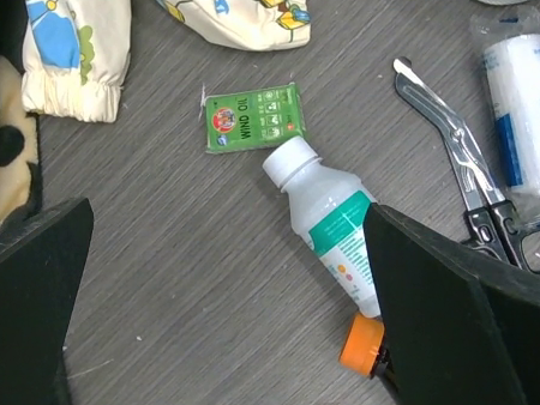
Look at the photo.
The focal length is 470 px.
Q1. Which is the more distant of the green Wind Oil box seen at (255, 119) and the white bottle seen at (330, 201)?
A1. The green Wind Oil box

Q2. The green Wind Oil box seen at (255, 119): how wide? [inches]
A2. 1.3 in

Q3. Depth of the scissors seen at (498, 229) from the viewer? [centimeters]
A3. 25.3 cm

